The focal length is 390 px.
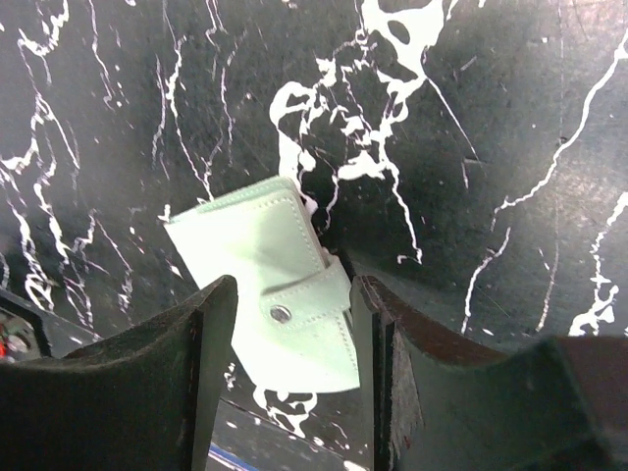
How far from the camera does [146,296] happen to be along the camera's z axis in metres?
0.248

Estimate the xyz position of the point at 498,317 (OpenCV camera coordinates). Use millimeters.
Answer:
(78, 33, 162)

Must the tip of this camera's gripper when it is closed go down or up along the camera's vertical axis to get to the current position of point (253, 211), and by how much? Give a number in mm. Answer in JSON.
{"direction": "up", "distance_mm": 28}

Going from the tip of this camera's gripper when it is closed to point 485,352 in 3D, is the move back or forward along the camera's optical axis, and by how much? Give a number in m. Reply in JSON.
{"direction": "back", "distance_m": 0.076}

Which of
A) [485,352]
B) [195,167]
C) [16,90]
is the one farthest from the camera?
[16,90]

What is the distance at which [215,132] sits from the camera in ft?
0.569

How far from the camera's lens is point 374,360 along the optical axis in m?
0.105

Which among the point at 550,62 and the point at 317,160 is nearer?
the point at 550,62

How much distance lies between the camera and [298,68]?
147 mm

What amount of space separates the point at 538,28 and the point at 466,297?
10.1 cm

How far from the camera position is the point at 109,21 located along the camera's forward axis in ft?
0.552

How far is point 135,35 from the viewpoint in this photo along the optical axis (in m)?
0.167

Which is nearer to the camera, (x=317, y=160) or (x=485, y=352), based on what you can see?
(x=485, y=352)

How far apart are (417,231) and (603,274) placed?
0.068m

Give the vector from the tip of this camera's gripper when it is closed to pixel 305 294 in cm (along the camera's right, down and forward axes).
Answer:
(0.4, 0.8, 2.2)

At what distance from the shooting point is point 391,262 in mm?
169

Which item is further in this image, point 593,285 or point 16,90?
point 16,90

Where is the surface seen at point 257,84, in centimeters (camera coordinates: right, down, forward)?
(-2.3, -6.3, 15.6)

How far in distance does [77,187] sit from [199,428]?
0.626ft

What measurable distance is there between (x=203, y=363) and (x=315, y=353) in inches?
3.78

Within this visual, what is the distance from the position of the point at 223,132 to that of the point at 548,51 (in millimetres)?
125

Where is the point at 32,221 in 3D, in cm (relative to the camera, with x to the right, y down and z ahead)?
(-19.1, -1.2, 25.9)

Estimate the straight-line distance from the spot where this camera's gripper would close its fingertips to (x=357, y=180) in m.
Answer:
0.049

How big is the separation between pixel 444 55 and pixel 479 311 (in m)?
0.103

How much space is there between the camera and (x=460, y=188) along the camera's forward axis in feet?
0.473

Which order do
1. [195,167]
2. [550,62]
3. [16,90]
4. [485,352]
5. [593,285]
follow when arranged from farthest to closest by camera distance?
[16,90] → [195,167] → [593,285] → [550,62] → [485,352]

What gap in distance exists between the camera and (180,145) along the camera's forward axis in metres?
0.184
